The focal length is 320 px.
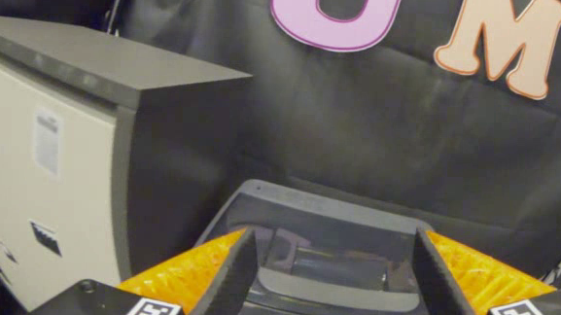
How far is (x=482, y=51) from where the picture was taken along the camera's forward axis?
499 mm

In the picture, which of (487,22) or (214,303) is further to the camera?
(487,22)

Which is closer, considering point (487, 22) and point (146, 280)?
point (146, 280)

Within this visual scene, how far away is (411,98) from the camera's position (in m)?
0.564

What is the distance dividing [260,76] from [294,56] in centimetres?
7.8

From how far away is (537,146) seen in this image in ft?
1.804

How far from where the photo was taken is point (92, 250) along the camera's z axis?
0.966ft

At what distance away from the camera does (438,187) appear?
0.619 m

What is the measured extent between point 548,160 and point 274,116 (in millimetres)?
648

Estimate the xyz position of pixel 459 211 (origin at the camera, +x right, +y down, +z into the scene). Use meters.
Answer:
(0.393, 0.155, 0.634)

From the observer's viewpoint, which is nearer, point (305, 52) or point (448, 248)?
point (448, 248)

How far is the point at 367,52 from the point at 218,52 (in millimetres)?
290

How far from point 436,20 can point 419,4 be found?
0.050m

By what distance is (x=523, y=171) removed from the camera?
0.577m

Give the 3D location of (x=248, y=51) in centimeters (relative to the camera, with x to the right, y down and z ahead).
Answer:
(-6.8, -23.0, 58.0)

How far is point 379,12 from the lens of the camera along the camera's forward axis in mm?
510

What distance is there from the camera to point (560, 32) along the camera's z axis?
1.467 feet
